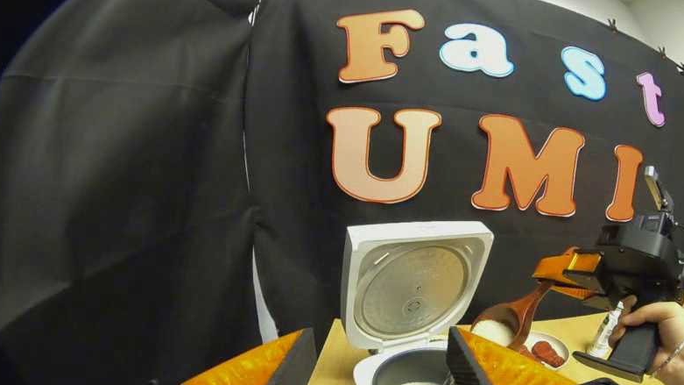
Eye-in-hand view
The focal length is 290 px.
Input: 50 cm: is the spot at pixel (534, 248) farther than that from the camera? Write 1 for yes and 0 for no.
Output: 1
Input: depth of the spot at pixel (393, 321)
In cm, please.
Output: 38.7 cm
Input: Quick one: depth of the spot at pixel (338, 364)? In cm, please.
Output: 53.4 cm
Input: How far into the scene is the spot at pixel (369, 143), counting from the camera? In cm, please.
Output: 80.6 cm
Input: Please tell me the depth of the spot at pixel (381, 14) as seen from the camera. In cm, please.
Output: 76.2 cm
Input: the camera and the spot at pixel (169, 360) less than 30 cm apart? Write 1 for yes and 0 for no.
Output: 0
